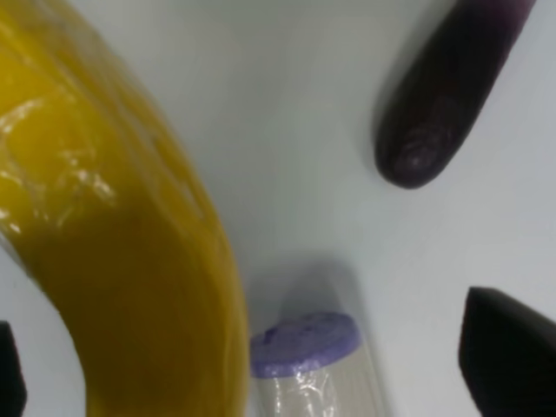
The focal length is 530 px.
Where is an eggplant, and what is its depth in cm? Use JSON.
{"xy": [443, 96], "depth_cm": 27.5}
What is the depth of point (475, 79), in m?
0.275
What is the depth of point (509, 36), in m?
0.273
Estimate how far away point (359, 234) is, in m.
0.308
